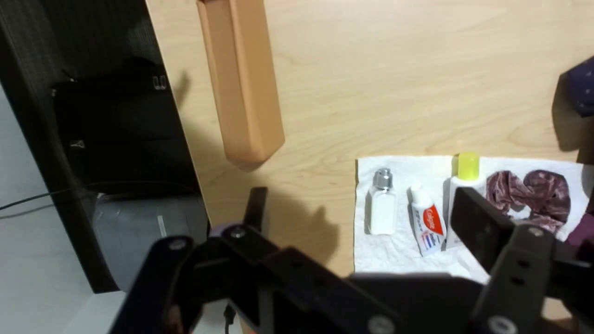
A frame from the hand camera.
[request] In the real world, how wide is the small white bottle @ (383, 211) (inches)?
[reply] roughly 1.2 inches
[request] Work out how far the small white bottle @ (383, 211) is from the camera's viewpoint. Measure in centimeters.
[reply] It's about 41.8 centimeters away.
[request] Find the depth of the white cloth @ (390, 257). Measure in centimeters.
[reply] The depth is 44.1 centimeters.
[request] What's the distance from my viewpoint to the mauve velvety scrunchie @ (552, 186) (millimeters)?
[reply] Close to 386 millimeters.
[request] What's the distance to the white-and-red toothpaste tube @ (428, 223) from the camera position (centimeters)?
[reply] The camera is 40.8 centimeters from the white-and-red toothpaste tube @ (428, 223).
